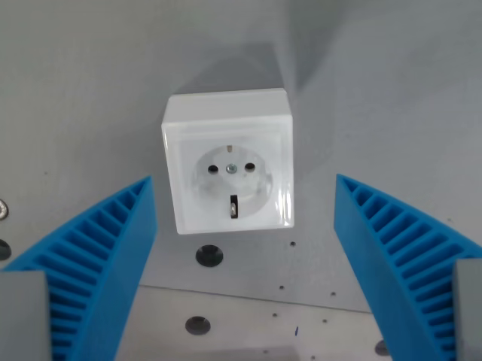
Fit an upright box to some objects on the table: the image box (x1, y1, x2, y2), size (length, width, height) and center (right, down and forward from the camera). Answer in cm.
1. white electrical socket: [162, 89, 294, 234], [6.0, 6.0, 4.9], [-0.5, -1.3, 24.1] cm

